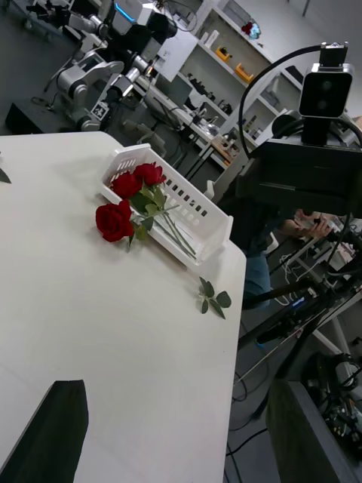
Input: If we want the broad serrated leaf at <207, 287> and the red rose at <111, 222> less likely to touch, which way should the red rose at <111, 222> be nudged sideways in the picture, right or left?
Output: Left.
Input: Dragging the red rose at <111, 222> to the right in the image: toward the centre or away from the centre?
Output: Toward the centre.
